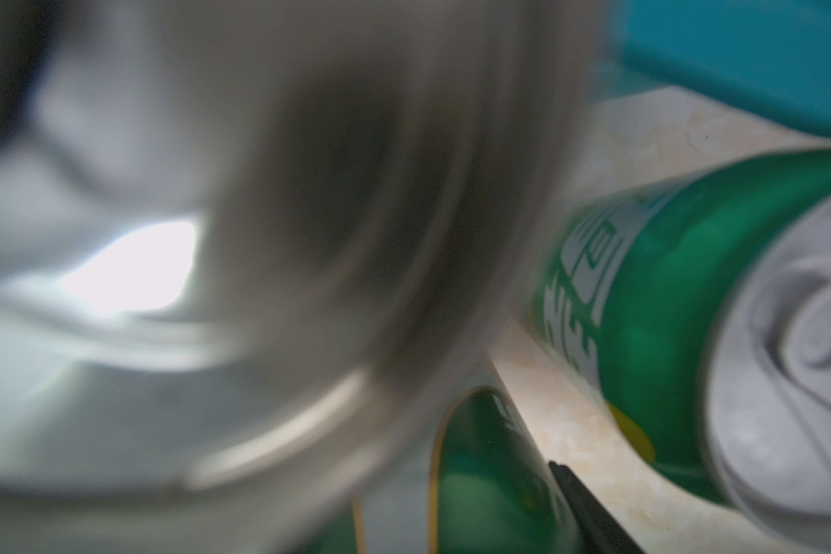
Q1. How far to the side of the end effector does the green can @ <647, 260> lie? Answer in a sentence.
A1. The lateral offset of the green can @ <647, 260> from the gripper fingertips is 37 mm to the right.

